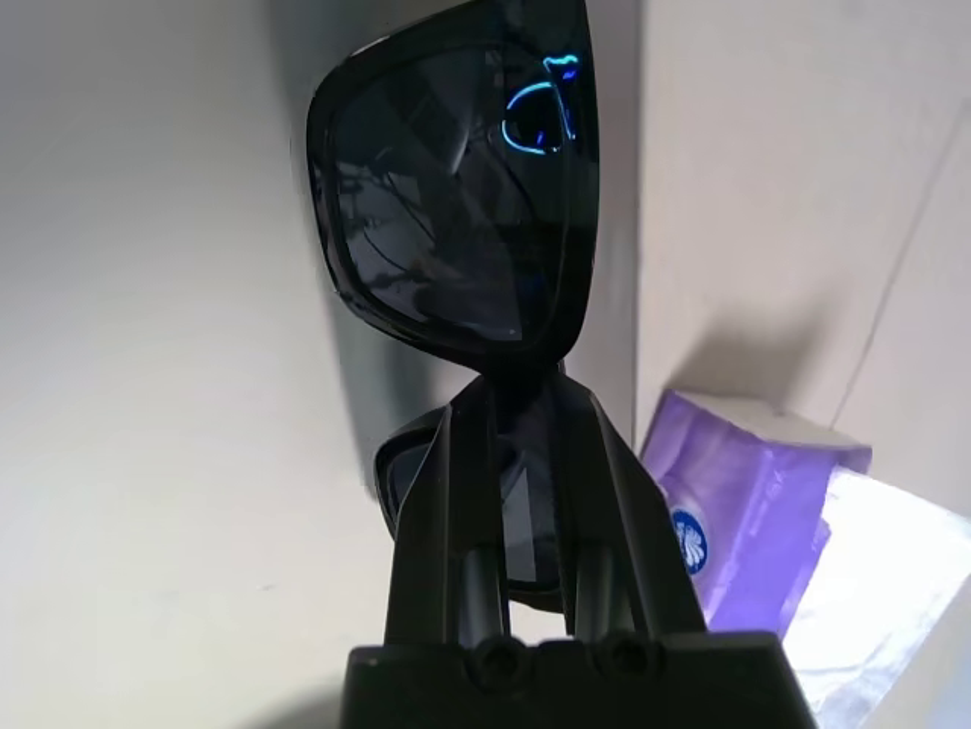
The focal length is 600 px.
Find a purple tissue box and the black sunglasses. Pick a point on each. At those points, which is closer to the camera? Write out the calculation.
Purple tissue box: pixel (742, 517), depth: about 24.5 cm
Black sunglasses: pixel (457, 199), depth: about 11.4 cm
Compare the depths: 11.4 < 24.5
Answer: black sunglasses
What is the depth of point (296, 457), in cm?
19.5
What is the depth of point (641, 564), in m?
0.081
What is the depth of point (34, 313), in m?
0.148
